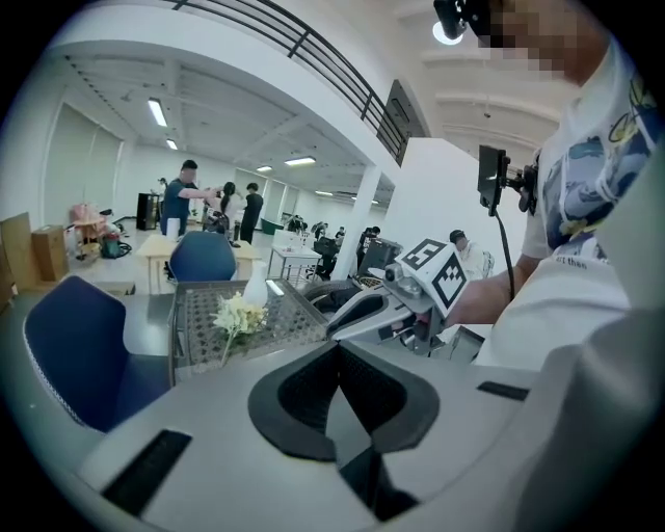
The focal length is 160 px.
Query: What's the z-distance of the flowers near 240,316 from the camera? Use m. Answer in a sentence.
Result: It's 0.46 m away.
Query: Depth ordering question: point 242,173 in front of point 408,236 relative to the camera? Answer yes or no.
Result: No
Query: Estimate the real-world distance between point 321,287 and point 390,239. Use m. Tell me briefly.
Result: 2.68 m
